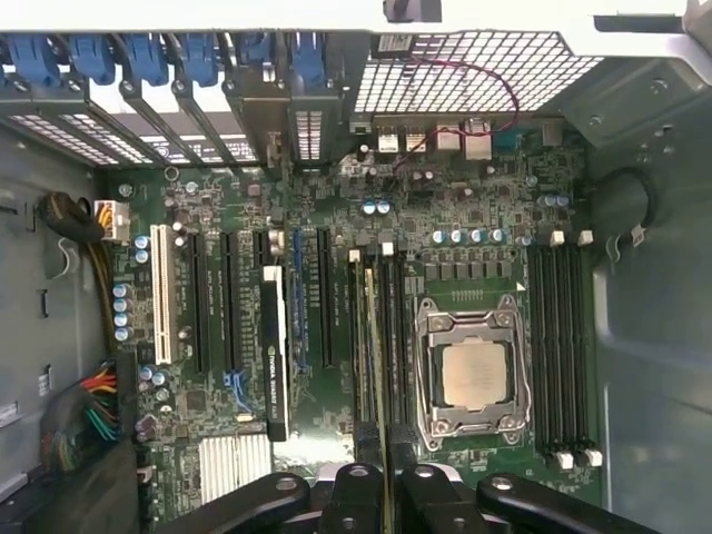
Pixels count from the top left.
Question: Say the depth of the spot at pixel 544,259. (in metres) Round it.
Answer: 0.30 meters

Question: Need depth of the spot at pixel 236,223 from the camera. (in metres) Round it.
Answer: 0.29 meters

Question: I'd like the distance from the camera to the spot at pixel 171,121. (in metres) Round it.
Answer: 0.21 meters

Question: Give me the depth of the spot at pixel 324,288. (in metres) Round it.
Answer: 0.29 meters

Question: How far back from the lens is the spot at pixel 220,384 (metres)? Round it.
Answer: 0.28 meters

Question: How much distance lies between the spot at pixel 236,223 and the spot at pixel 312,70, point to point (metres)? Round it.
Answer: 0.14 meters

